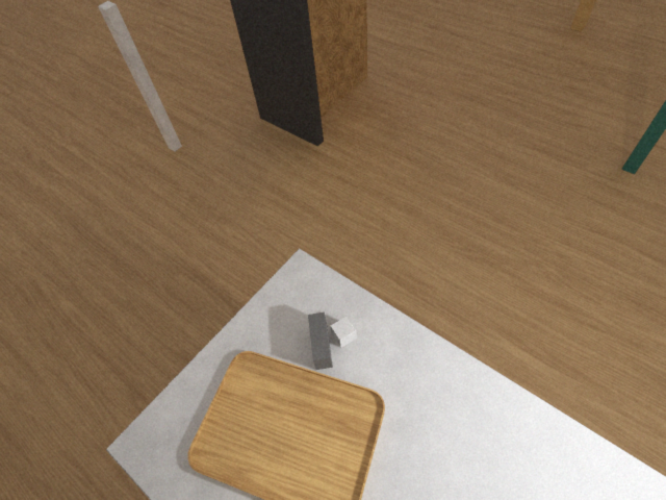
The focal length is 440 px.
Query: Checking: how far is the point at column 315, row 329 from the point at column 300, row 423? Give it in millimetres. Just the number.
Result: 169
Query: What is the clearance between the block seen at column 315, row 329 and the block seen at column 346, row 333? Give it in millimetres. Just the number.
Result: 7
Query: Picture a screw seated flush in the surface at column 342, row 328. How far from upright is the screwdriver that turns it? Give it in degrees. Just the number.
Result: 0
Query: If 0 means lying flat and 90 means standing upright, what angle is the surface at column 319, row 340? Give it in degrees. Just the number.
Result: 0
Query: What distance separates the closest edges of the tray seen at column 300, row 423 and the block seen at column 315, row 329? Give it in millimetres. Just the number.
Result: 6
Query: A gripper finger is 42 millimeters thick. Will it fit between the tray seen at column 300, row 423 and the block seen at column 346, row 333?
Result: yes
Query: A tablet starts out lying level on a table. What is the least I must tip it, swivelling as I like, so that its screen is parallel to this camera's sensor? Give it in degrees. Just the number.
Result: 35
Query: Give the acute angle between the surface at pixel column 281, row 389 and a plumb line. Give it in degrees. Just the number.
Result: 90
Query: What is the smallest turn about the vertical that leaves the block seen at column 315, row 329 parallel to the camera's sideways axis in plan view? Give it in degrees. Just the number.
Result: 82
